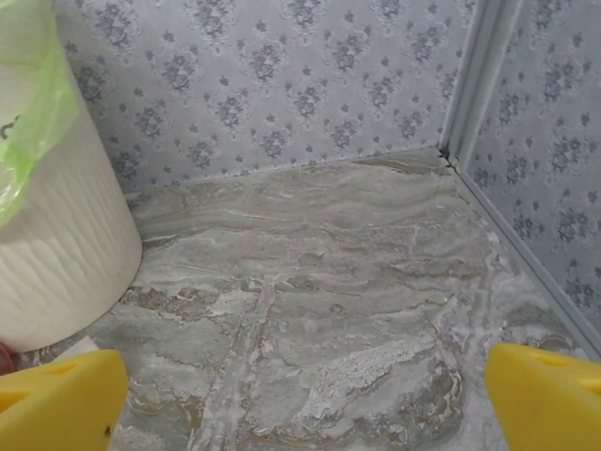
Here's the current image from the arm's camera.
Question: Which is nearer to us in this shot, the spot at [54, 379] or the spot at [568, 289]? Reply in plain English.
Answer: Going with the spot at [54, 379].

Question: how far the spot at [63, 376] from the spot at [568, 289]
Reply in plain English.
Answer: I'd say 55.1 cm.

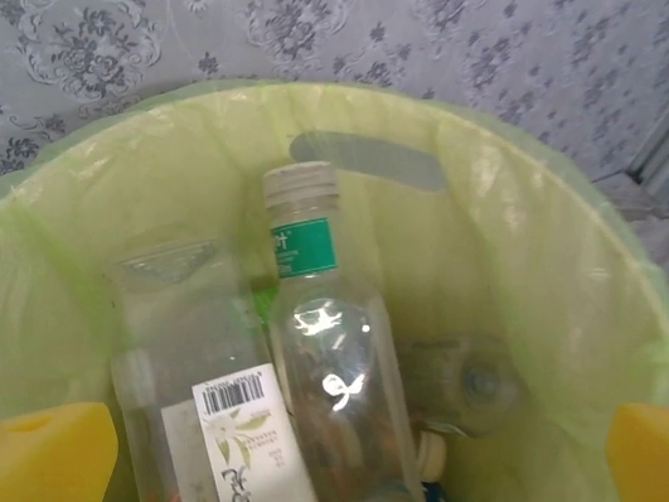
Question: how far the spot at [141, 83] from the spot at [611, 399]
Reply in plain English.
Answer: I'd say 28.5 cm.

